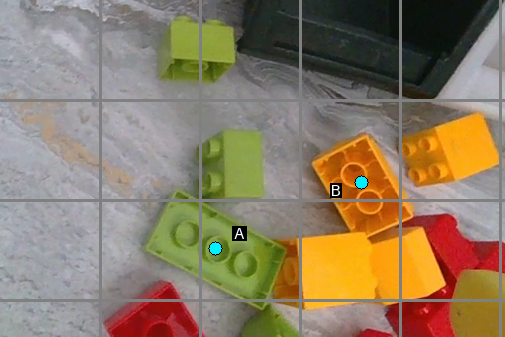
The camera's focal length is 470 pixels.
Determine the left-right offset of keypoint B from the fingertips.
7.3cm right.
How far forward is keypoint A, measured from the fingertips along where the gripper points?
10.7cm.
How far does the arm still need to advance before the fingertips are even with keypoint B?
13.4cm.
